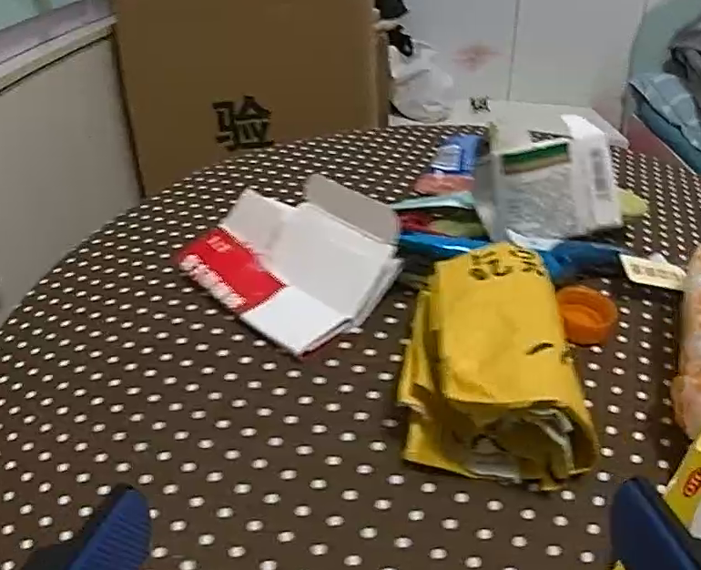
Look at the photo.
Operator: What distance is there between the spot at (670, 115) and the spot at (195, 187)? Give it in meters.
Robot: Roughly 1.454 m.
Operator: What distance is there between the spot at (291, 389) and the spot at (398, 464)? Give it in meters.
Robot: Roughly 0.058 m.
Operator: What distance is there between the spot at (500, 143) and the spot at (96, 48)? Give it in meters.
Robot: Roughly 0.853 m.
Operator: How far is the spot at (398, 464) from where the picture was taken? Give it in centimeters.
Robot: Approximately 19.6 cm.
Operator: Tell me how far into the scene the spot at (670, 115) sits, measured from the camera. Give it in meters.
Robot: That's 1.352 m.
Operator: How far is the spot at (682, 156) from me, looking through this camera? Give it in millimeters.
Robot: Around 1253 mm.
